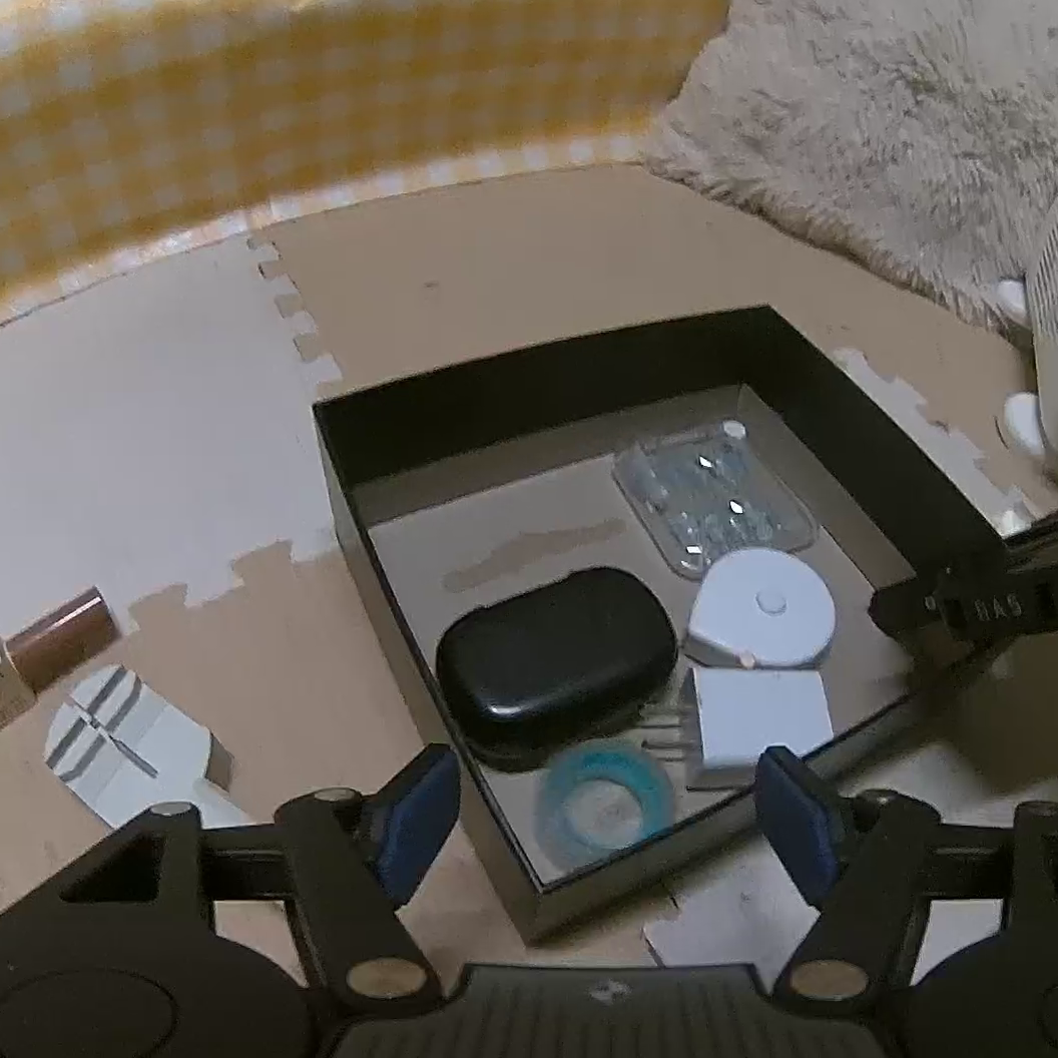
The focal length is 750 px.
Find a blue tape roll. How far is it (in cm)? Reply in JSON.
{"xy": [604, 798], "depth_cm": 22.7}
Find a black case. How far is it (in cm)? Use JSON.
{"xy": [554, 652], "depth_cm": 22.9}
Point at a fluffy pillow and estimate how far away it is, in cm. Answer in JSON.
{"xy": [910, 56], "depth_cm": 37.2}
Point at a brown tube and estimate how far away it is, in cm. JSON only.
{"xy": [63, 632], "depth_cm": 22.1}
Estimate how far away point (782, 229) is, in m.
0.504
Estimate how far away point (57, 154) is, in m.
0.291
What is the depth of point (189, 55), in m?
0.290
